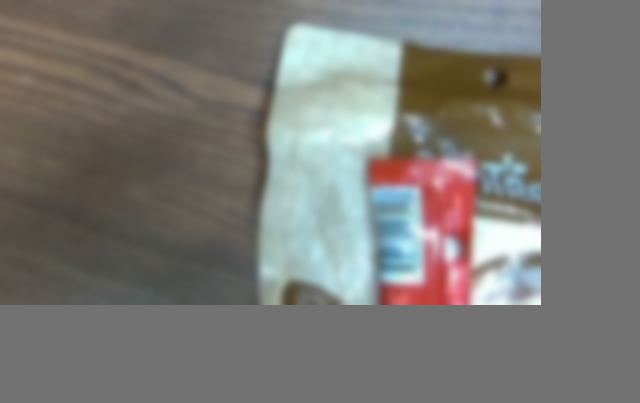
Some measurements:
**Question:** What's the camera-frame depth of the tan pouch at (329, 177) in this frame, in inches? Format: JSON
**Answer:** {"estimate_in": 8.9}

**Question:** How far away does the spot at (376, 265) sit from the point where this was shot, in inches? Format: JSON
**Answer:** {"estimate_in": 8.8}

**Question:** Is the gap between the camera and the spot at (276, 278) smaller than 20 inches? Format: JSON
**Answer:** {"estimate": true}

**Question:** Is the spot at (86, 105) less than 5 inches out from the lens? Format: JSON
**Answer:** {"estimate": false}

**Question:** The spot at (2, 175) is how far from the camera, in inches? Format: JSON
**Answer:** {"estimate_in": 9.8}

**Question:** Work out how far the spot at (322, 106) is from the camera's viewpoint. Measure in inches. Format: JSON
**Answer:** {"estimate_in": 9.0}

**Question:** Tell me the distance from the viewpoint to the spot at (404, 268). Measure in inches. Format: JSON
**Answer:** {"estimate_in": 8.4}

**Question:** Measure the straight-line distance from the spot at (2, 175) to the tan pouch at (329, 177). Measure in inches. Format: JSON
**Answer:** {"estimate_in": 5.5}

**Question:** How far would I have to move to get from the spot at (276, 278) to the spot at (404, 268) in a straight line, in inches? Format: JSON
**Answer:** {"estimate_in": 2.1}

